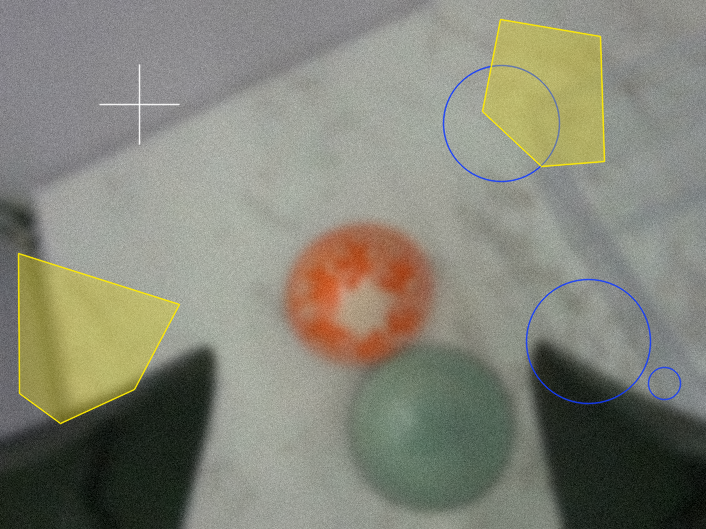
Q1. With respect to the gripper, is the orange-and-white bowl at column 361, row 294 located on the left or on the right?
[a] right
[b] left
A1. [b] left

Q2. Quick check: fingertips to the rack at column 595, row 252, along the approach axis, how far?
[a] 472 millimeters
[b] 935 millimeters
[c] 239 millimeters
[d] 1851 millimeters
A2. [c] 239 millimeters

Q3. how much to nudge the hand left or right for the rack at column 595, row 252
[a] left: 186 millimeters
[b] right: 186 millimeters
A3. [b] right: 186 millimeters

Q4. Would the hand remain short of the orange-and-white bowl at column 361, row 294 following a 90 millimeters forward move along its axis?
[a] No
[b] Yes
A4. [b] Yes

